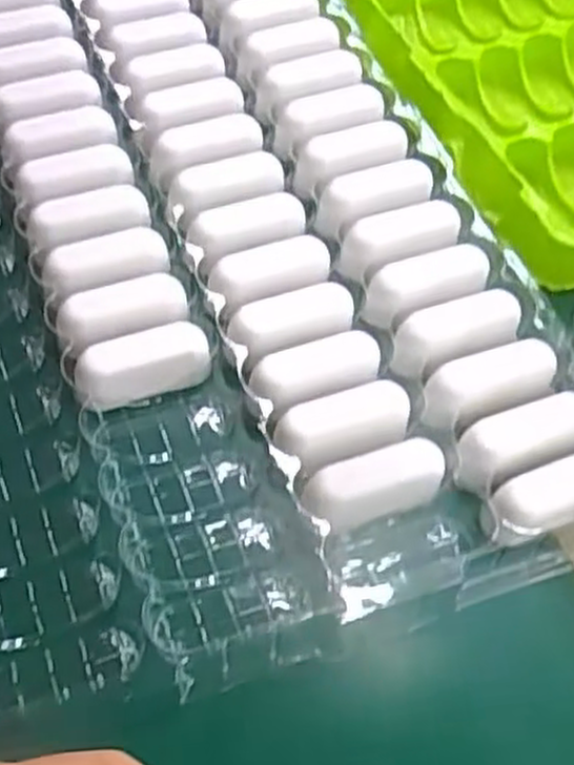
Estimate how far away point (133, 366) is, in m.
0.378
